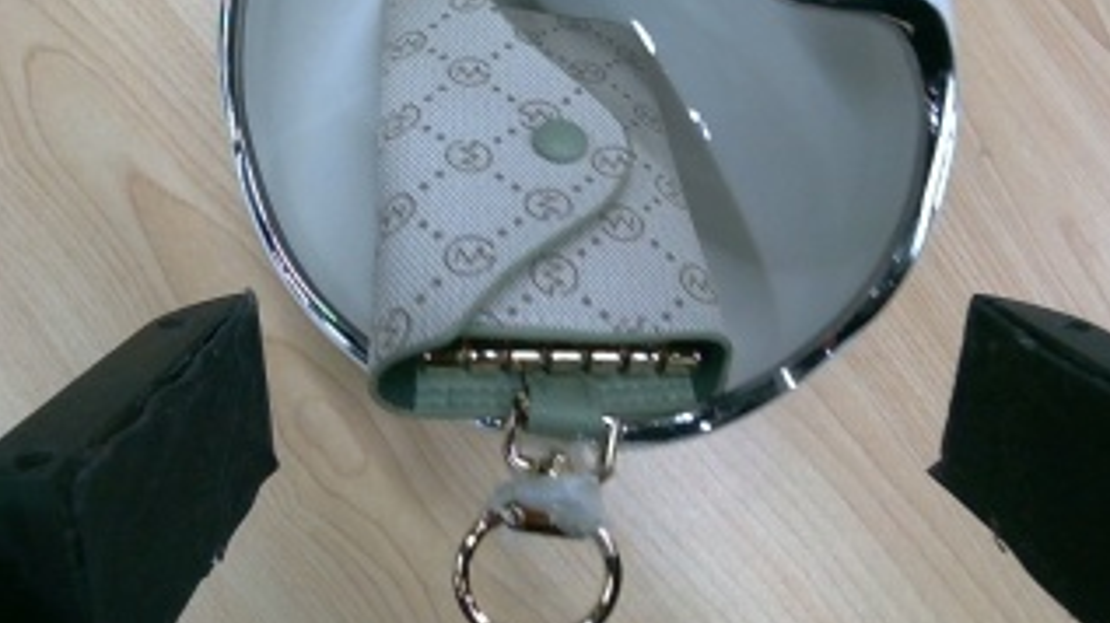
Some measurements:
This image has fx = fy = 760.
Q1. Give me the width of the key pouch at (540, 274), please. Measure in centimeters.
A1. approximately 5.9 cm

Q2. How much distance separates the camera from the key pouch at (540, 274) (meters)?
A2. approximately 0.130 m

